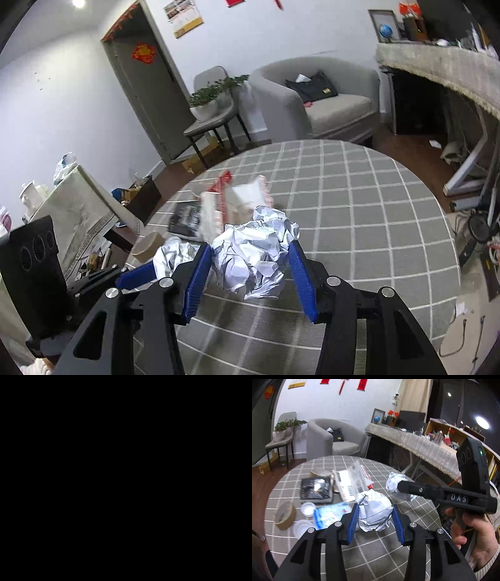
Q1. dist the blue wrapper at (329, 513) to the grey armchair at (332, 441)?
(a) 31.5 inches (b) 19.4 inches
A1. a

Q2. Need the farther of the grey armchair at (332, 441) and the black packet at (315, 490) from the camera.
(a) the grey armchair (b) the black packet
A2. a

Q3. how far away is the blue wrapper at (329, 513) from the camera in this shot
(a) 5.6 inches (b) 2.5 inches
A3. a

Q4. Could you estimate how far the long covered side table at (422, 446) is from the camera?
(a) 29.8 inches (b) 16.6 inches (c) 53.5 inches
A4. a

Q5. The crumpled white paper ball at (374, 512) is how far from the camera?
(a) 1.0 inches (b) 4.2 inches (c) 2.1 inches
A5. b

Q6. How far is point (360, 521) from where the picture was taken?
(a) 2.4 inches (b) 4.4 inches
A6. b

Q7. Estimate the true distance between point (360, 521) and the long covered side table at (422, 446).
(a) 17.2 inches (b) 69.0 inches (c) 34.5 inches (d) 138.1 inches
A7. c

